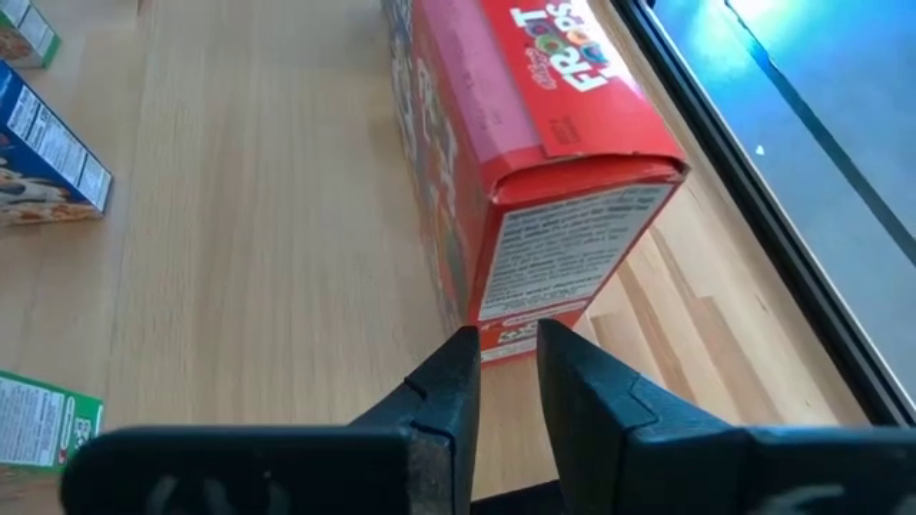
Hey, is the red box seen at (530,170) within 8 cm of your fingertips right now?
yes
